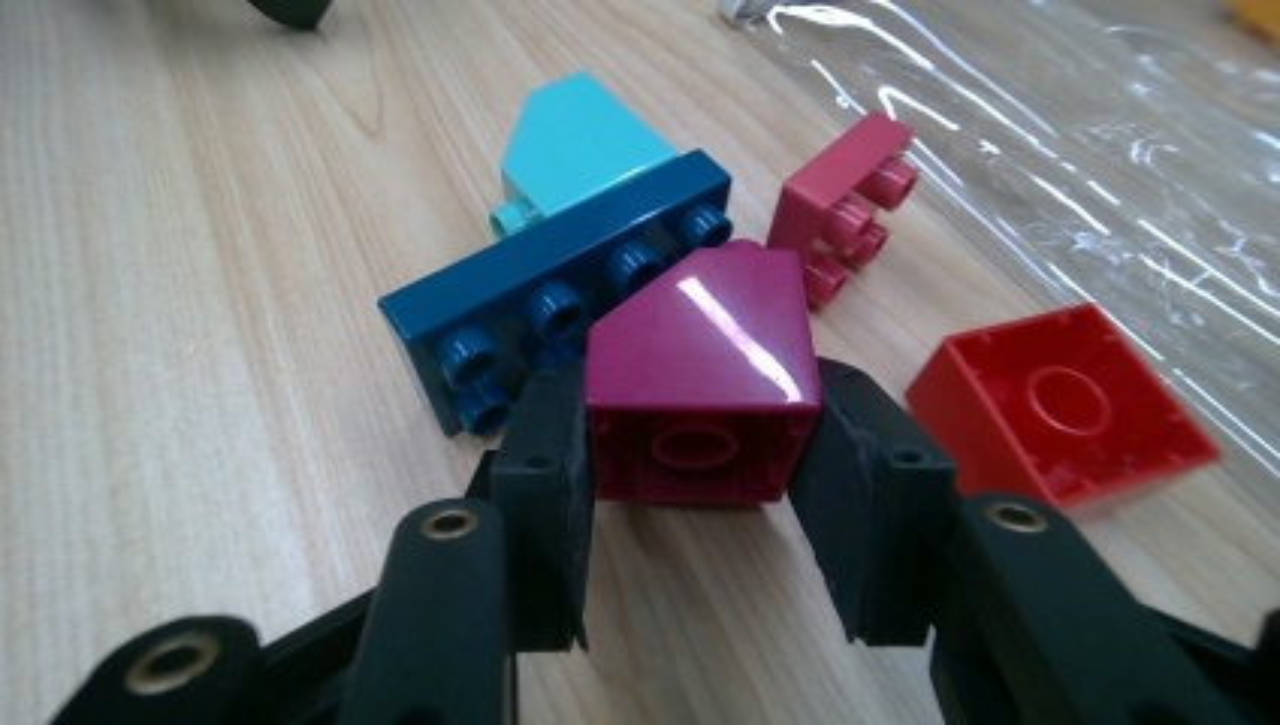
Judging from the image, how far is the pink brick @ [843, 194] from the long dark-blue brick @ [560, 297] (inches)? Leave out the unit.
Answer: 2
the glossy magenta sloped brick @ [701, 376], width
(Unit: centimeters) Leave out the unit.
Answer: 3
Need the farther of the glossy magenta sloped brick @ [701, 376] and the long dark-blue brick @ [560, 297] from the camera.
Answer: long dark-blue brick
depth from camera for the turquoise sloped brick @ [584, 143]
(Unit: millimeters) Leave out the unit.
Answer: 120
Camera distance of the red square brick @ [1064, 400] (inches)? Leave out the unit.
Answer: 4
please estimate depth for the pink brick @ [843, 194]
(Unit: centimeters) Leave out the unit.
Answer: 12
